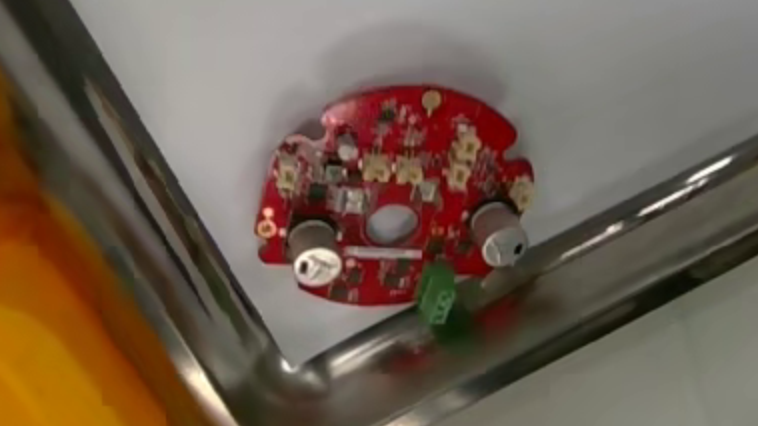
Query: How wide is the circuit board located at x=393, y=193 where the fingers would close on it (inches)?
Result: 3.5 inches or so.
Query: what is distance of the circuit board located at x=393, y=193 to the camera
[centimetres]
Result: The camera is 26.0 centimetres from the circuit board located at x=393, y=193.
